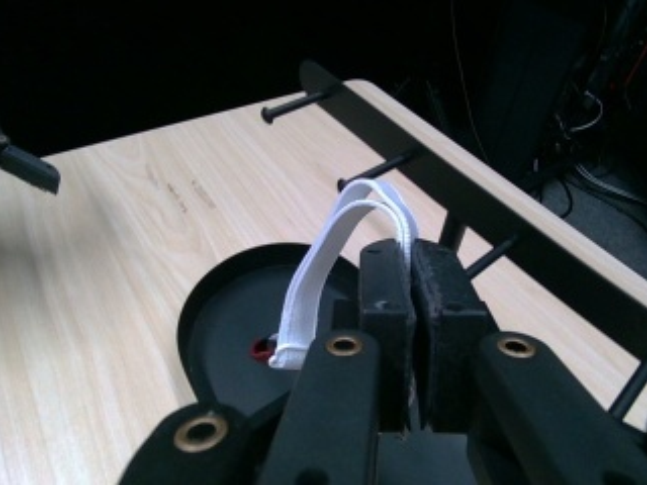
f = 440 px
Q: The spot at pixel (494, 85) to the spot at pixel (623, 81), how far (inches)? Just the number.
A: 20.9
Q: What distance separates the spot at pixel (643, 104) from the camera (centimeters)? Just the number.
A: 139.5
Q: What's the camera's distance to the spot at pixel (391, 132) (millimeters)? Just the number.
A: 217
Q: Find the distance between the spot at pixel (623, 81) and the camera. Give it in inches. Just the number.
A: 57.5
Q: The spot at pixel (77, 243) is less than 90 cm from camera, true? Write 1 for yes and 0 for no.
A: 1
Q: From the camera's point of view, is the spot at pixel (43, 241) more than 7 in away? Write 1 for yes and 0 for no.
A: 1
